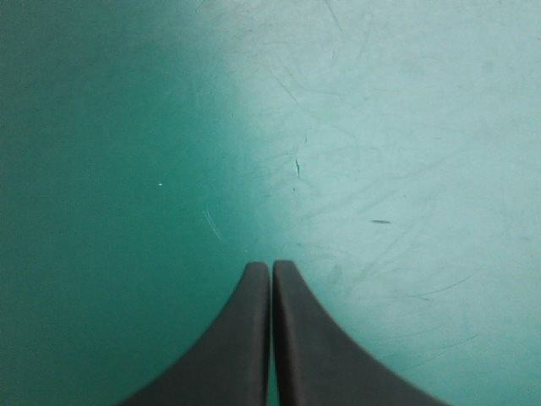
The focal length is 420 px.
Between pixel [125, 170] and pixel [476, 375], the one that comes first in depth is pixel [476, 375].
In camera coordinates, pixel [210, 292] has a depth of 20.2 cm.
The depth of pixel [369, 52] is 22.8 cm.
